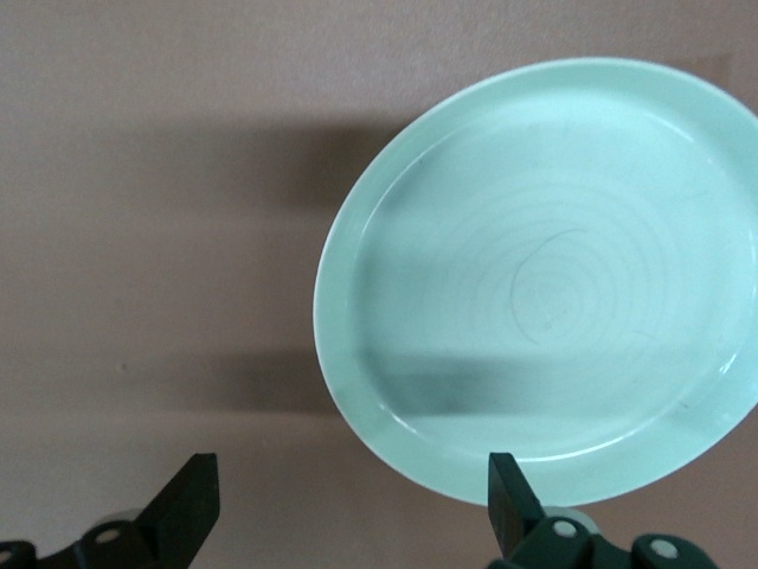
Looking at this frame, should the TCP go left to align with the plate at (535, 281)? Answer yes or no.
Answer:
No
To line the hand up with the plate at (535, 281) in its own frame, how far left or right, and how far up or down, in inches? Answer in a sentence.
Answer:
To line the gripper up with the plate at (535, 281) in its own frame, it should move 2.8 in right and 2.5 in up.
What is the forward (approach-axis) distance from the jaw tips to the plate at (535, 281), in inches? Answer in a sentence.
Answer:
For the fingertips to be even with the plate at (535, 281), the arm must advance 0.9 in.
